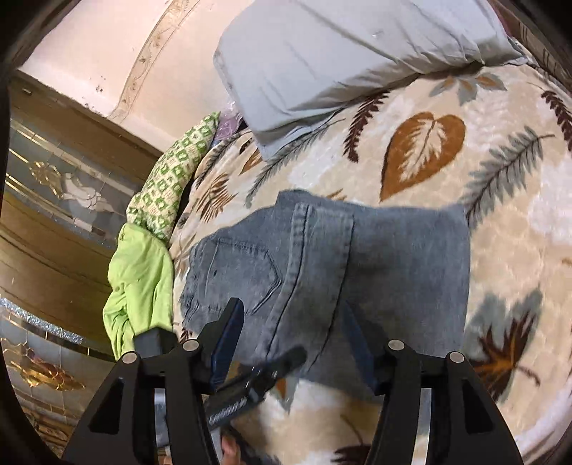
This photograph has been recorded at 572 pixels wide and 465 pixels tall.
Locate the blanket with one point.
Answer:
[482, 161]

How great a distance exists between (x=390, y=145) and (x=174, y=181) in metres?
0.624

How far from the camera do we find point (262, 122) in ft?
1.321

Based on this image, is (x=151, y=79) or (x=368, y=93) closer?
(x=368, y=93)

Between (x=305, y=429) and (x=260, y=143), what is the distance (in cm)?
54.0

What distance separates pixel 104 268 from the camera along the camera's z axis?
2.415 ft

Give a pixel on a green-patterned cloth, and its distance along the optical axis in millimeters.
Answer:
(171,175), 612 millimeters

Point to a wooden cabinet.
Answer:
(53, 200)

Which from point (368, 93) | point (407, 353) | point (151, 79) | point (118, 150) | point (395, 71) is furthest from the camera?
point (118, 150)

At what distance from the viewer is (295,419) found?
197 millimetres

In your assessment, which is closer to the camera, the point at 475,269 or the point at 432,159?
the point at 475,269

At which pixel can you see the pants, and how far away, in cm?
[375,258], 20.2 cm

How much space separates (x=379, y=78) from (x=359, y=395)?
17.79 inches

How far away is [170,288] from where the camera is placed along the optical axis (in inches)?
20.48

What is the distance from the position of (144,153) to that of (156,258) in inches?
29.49

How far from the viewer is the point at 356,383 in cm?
16.7

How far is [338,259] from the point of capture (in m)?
0.222

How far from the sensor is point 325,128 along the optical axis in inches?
15.06

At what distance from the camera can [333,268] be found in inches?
8.74

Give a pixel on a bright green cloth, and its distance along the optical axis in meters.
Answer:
(142, 275), 0.502 meters

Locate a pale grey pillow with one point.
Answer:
(340, 53)

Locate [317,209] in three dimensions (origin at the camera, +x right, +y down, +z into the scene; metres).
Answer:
(0.030, -0.038, 0.238)

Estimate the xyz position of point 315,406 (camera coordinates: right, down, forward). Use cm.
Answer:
(2.7, 17.7, 19.3)
